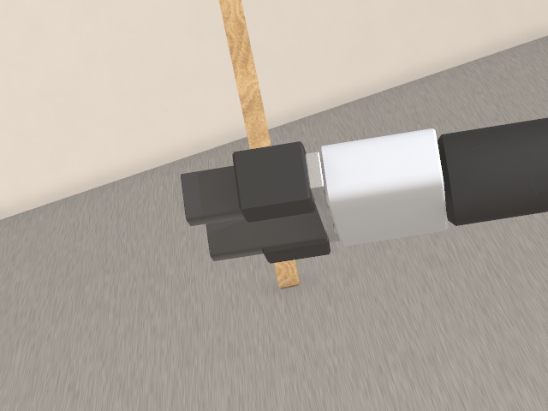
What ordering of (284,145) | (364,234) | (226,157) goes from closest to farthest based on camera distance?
(284,145)
(364,234)
(226,157)

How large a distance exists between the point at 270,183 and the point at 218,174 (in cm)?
2.7

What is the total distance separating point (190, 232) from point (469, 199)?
264.8cm

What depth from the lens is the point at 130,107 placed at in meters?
3.937

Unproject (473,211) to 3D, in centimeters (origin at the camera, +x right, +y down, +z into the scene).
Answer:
(8.6, 0.2, 80.0)

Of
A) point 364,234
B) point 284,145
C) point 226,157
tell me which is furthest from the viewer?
point 226,157

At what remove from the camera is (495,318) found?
2.664 m

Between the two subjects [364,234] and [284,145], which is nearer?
[284,145]

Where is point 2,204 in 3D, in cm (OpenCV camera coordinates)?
(-55.7, -0.3, 381.4)

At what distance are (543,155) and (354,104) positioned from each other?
3.398 m

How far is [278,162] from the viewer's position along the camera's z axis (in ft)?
2.524

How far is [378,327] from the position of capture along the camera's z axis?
2.728 meters

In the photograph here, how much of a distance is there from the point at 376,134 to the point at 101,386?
51.67 inches

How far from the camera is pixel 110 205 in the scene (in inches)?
147.68

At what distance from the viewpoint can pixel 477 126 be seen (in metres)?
3.769

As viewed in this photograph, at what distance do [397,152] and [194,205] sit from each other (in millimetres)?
88

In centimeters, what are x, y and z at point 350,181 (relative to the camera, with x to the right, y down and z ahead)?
(3.2, -1.0, 77.2)

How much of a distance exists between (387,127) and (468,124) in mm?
199

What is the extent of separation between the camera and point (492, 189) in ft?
2.605

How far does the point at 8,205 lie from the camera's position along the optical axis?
3.822 meters

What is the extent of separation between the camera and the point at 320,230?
845mm

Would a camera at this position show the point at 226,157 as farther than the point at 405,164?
Yes
